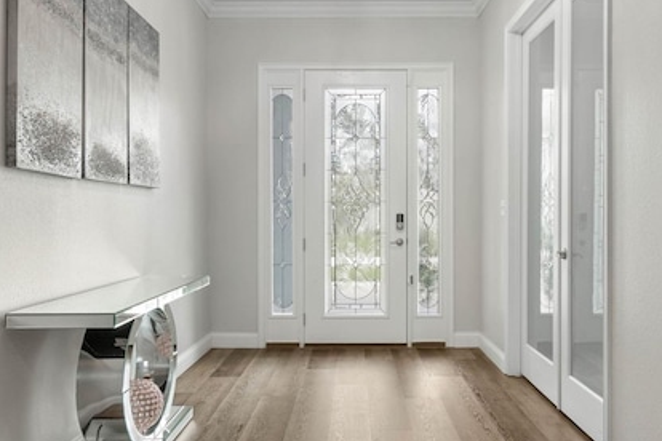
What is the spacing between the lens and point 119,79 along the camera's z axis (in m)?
3.02

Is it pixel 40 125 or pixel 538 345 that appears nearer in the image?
pixel 40 125

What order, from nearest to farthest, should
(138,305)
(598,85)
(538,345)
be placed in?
(138,305) → (598,85) → (538,345)

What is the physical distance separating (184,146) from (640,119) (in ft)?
9.94

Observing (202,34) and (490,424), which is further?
(202,34)

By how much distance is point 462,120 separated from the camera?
4.91 meters

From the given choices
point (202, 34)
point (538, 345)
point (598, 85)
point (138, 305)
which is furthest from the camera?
point (202, 34)

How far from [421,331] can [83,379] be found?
10.2 ft

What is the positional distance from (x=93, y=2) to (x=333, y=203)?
261 centimetres

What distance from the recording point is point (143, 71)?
3.38m

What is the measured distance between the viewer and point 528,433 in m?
2.93

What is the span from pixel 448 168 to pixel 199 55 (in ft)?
7.02

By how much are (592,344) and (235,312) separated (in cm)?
293

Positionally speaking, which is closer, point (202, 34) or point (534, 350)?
point (534, 350)

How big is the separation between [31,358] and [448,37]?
12.8ft

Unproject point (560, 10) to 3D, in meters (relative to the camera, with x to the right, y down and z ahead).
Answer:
(1.22, -1.12, 3.25)

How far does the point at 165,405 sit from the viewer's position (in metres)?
2.83

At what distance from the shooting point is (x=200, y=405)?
347 cm

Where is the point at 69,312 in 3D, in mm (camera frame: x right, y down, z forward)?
(-871, 307, 2060)

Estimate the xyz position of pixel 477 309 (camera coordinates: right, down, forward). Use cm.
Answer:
(118, 72, 492)

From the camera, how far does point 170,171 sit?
4.01 m

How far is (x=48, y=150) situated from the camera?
231cm

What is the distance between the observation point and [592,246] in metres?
2.84
